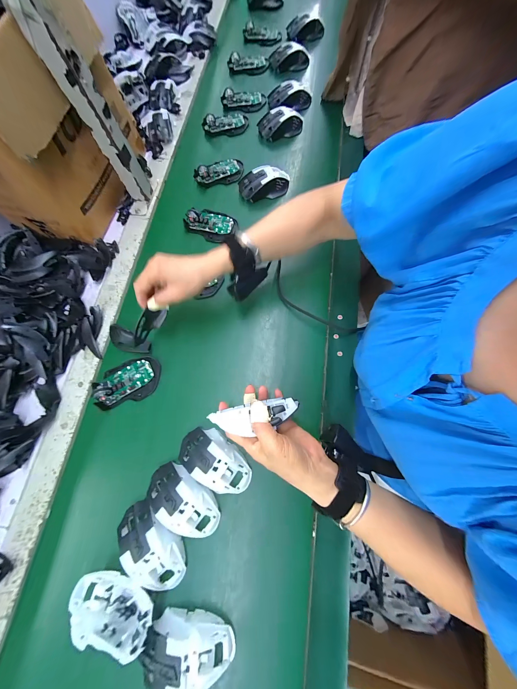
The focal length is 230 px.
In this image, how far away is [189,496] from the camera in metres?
0.32

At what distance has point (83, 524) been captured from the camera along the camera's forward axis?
0.34 meters

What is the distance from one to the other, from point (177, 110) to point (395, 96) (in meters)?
0.53

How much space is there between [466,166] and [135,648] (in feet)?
1.88

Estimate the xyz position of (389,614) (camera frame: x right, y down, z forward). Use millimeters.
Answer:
(373, 767, 650)

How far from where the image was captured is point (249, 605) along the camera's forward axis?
32.0cm

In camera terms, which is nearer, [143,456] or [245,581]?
[245,581]

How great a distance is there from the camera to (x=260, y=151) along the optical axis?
56.1 centimetres

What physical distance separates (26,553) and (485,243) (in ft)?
2.17

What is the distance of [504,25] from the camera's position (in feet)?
1.15

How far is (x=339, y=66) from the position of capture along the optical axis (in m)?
0.50

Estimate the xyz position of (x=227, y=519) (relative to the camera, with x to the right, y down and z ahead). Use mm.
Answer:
(-46, 262, 342)

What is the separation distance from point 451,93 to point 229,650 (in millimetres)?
943

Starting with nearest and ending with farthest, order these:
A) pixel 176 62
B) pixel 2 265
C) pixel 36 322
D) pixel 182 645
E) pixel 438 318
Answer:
pixel 438 318 < pixel 182 645 < pixel 36 322 < pixel 2 265 < pixel 176 62

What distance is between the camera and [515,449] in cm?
15.2

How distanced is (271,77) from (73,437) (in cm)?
97.5

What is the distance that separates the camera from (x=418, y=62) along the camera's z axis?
1.322 feet

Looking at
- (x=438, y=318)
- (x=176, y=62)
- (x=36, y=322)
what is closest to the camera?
(x=438, y=318)

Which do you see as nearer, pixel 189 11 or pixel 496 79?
pixel 496 79

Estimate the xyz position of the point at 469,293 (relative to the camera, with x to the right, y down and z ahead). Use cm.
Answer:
(16.5, -4.0, 17.8)

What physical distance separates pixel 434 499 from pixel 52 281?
0.67 meters

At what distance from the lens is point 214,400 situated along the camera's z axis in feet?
1.53

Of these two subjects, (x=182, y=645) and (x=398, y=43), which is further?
(x=398, y=43)
